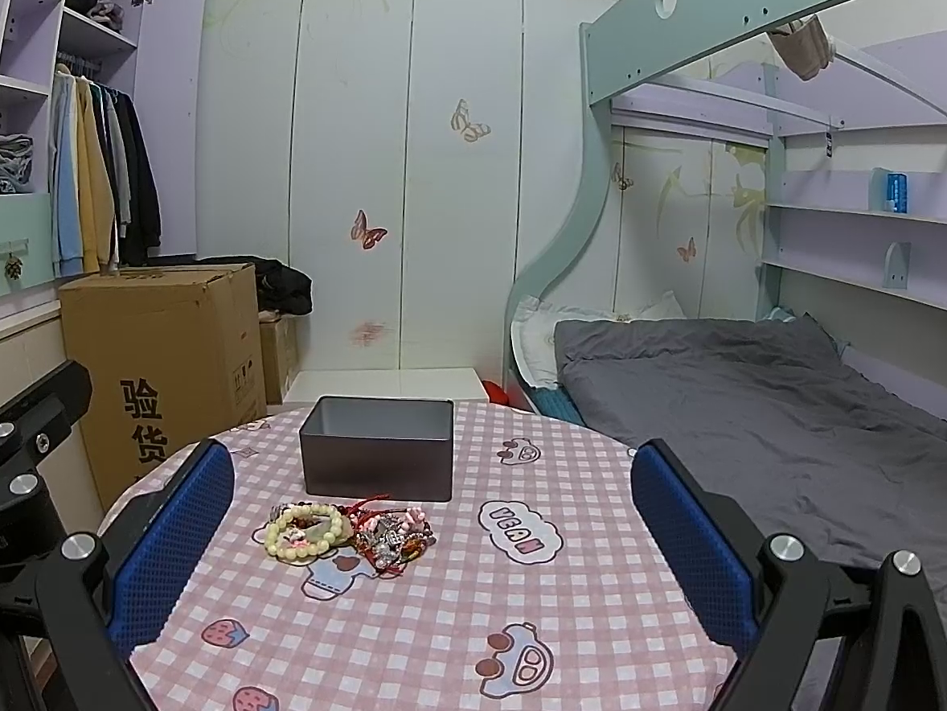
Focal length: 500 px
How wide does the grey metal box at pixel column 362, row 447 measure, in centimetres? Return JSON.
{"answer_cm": 13.8}
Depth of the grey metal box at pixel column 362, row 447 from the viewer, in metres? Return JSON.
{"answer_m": 0.433}
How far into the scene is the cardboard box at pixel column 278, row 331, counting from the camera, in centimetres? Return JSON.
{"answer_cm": 143.3}
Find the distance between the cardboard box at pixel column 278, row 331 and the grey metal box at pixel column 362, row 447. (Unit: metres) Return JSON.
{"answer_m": 1.074}
